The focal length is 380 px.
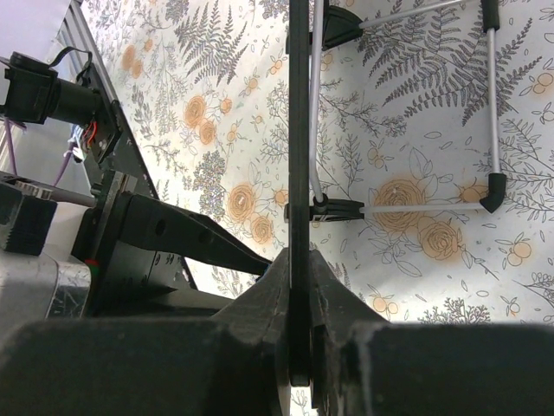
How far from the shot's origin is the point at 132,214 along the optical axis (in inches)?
6.28

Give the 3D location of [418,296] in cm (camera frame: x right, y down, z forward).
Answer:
(10.2, 6.4, 26.4)

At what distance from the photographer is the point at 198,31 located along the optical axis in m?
0.48

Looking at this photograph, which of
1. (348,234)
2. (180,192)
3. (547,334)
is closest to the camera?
(547,334)

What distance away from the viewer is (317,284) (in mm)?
102

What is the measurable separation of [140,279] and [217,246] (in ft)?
0.13

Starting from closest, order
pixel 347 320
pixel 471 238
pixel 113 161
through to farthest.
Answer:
pixel 347 320 < pixel 471 238 < pixel 113 161

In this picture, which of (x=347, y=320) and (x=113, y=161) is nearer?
(x=347, y=320)

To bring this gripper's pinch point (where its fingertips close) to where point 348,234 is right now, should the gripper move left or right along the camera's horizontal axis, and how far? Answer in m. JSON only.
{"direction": "right", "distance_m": 0.050}

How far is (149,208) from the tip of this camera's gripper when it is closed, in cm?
6.6

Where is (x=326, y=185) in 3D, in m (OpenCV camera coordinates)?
(0.044, -0.020, 0.326)

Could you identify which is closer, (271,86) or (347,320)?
(347,320)

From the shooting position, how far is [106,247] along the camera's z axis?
157mm

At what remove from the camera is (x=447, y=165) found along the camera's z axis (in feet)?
0.85

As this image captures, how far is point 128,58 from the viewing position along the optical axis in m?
0.59

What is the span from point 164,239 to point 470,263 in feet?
0.64

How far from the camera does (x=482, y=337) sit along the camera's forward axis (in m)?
0.03

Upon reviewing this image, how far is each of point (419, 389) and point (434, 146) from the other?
0.27 metres

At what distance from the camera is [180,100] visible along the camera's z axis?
1.595 ft

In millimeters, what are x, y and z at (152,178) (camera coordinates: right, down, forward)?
(-162, -39, 506)

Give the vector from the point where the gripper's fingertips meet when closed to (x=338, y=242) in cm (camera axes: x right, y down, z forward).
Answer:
(4.2, 1.0, 16.4)

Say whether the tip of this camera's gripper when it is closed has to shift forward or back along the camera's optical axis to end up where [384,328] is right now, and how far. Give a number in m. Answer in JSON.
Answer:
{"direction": "back", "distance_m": 0.117}

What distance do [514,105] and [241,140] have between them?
0.26 metres

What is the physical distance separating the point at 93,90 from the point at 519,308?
65.5 centimetres

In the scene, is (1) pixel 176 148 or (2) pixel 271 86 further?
(1) pixel 176 148

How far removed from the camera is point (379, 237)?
11.36 inches

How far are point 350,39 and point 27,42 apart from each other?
76.3cm
